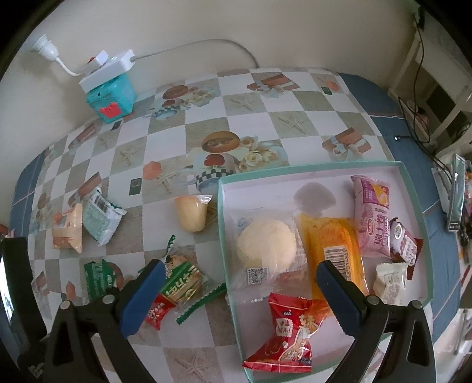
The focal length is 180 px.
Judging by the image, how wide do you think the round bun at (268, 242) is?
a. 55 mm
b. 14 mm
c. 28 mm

a

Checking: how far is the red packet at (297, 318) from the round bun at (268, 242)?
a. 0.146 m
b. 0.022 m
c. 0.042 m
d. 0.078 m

d

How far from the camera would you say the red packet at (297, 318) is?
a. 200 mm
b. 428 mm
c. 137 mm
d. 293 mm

c

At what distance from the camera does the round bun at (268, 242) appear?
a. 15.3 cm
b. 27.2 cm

a

